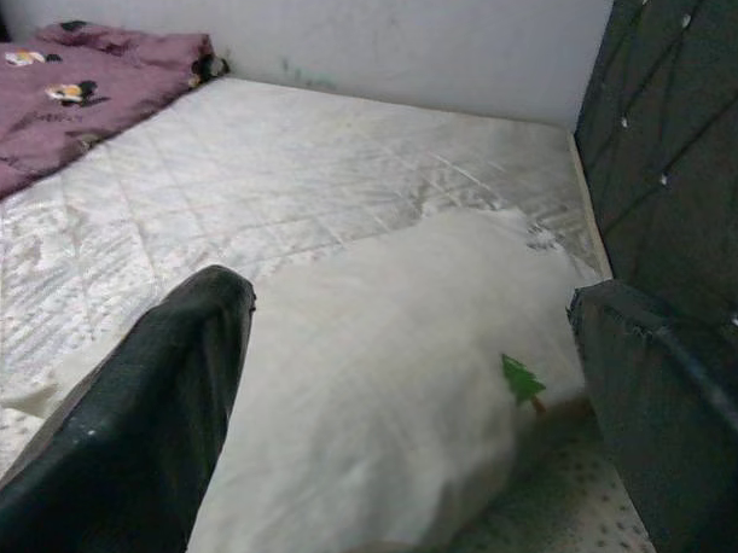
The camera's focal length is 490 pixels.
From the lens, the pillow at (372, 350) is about 403 millimeters away.
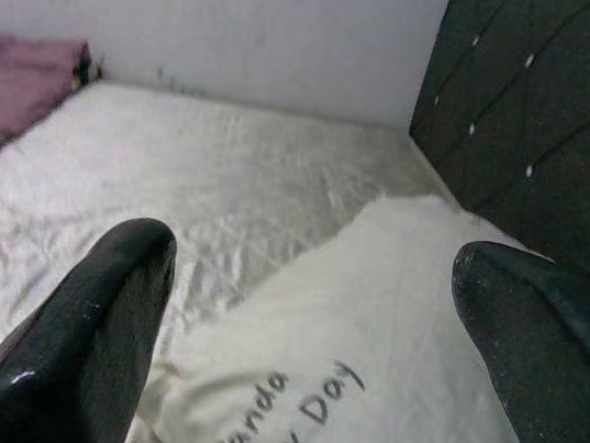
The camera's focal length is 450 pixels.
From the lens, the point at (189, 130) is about 1199 millimeters away.
